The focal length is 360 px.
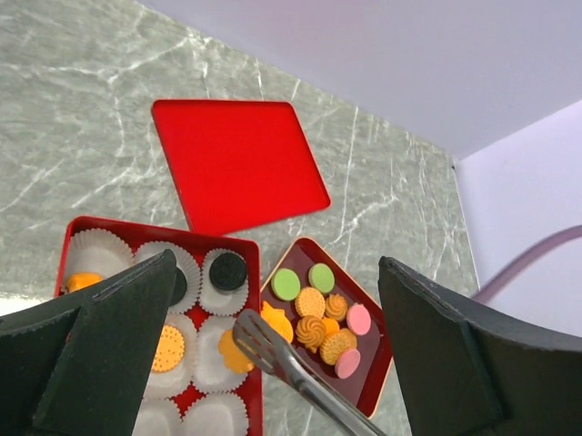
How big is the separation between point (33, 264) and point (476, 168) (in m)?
0.952

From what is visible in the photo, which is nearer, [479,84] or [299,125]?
[299,125]

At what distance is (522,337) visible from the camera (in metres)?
0.067

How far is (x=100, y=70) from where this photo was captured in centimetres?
45.1

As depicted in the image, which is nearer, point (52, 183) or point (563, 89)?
point (52, 183)

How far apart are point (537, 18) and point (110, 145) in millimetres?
675

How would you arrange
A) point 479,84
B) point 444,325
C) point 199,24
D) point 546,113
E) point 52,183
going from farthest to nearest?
point 546,113 > point 479,84 > point 199,24 > point 52,183 > point 444,325

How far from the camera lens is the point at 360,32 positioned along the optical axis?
0.589 metres

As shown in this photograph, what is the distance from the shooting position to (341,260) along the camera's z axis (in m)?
0.579

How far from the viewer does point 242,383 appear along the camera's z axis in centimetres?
39.2

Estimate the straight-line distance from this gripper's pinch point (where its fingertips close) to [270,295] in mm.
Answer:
340

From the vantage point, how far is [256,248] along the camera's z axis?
1.393 feet

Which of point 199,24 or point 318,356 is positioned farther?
point 199,24

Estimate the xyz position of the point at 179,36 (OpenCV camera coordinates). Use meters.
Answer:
(-0.169, -0.282, 0.541)

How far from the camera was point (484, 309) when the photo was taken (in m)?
0.090

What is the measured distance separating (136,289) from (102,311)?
0.069 ft

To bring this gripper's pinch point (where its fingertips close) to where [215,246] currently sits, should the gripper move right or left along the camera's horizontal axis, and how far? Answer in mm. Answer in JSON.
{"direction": "left", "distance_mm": 83}

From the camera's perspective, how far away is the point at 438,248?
2.459 ft

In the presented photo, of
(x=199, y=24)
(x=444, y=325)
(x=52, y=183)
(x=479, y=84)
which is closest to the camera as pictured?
(x=444, y=325)

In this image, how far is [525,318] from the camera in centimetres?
75.8

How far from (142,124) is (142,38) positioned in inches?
5.64

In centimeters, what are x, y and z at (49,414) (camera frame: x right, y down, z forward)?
(-5.0, 4.1, 7.4)

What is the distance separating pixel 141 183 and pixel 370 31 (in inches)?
17.42

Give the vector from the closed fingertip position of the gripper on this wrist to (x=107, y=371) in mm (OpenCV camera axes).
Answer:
(-44, 23, -53)

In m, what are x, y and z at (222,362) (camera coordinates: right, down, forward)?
(-0.078, 0.164, 0.408)

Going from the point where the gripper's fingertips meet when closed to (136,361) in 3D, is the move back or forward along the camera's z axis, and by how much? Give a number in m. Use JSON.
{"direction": "back", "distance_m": 0.036}

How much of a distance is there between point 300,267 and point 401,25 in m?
0.426
